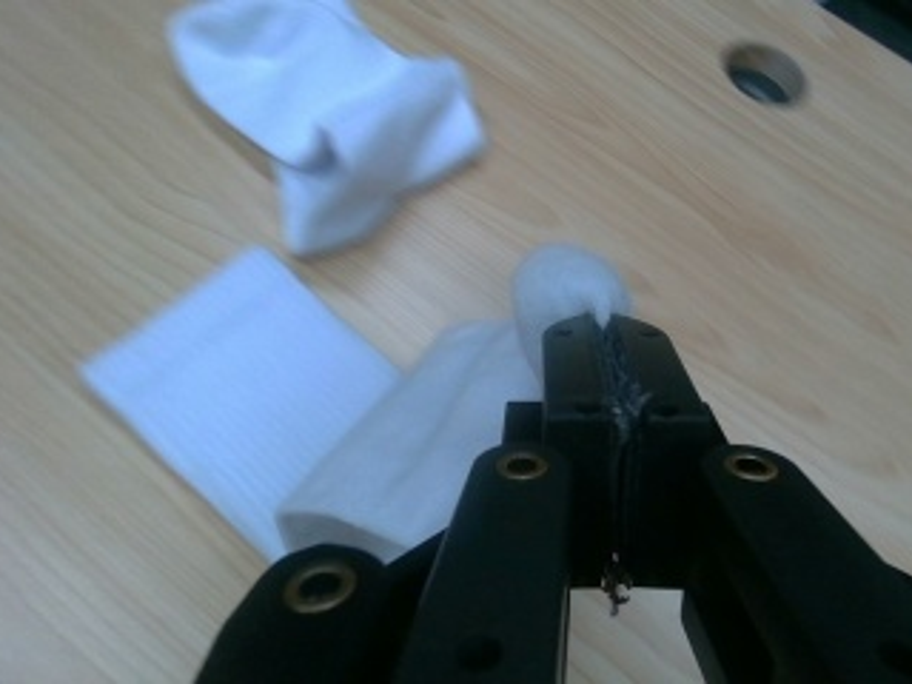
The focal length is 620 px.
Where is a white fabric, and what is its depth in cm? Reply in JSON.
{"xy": [243, 380], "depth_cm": 20.9}
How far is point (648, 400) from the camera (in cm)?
8.2
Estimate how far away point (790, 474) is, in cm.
7.1
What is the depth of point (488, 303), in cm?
24.2
